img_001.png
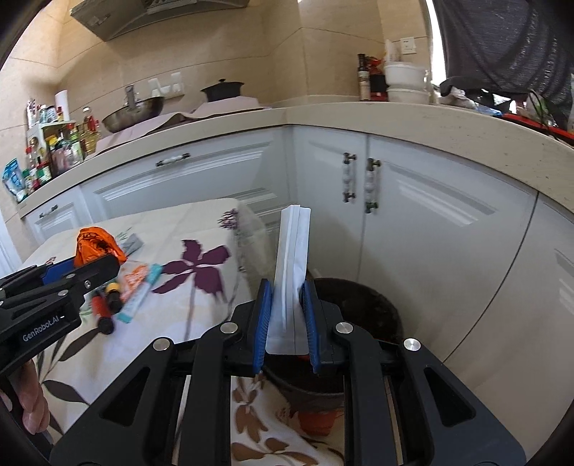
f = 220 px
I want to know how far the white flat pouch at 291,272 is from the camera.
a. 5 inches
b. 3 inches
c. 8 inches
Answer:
a.
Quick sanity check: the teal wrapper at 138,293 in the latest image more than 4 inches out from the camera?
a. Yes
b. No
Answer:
a.
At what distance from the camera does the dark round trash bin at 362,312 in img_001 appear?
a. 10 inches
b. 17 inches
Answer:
b.
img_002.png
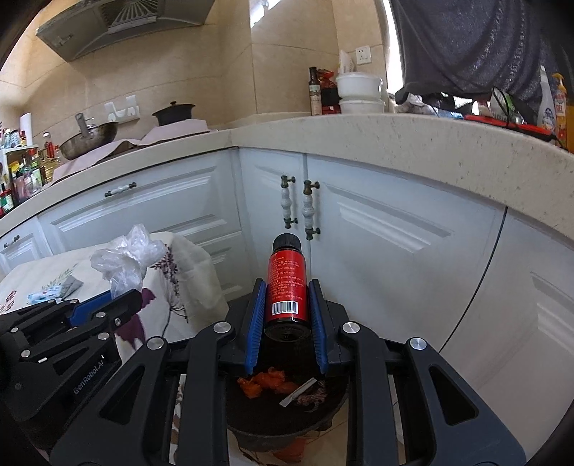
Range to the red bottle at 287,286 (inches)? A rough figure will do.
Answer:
4 inches
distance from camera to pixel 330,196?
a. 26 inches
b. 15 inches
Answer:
b.
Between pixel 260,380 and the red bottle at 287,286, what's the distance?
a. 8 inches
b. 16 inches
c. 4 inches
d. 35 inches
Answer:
b.
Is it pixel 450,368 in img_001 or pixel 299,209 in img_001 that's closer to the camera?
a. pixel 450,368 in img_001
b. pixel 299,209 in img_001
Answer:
b.
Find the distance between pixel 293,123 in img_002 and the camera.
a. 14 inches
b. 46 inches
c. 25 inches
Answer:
a.
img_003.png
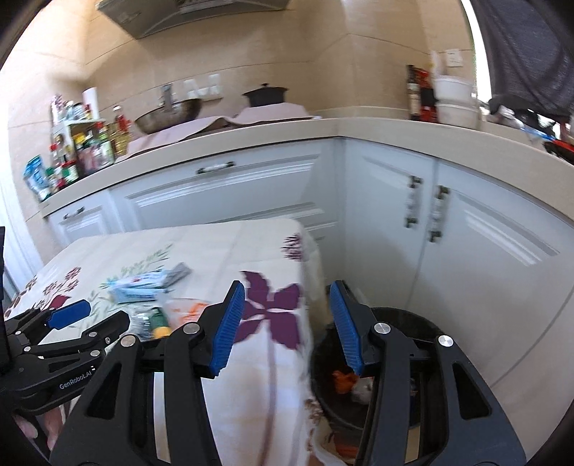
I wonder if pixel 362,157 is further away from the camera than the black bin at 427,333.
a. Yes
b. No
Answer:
a.
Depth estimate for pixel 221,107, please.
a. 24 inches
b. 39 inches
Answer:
b.
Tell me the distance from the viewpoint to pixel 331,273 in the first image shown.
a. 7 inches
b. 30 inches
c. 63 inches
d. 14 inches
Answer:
b.
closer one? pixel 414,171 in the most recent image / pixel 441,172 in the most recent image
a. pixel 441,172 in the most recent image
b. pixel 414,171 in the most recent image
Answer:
a.
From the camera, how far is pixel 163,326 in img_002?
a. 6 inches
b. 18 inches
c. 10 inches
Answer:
c.
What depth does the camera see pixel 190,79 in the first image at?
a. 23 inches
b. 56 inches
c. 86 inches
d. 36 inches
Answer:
d.
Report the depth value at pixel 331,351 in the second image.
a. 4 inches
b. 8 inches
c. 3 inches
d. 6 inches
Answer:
c.
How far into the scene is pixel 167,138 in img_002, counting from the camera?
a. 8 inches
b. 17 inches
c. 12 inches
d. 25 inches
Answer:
d.
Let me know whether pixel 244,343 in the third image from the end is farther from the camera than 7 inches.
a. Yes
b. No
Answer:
b.
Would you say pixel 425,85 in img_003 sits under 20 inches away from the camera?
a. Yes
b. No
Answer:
b.
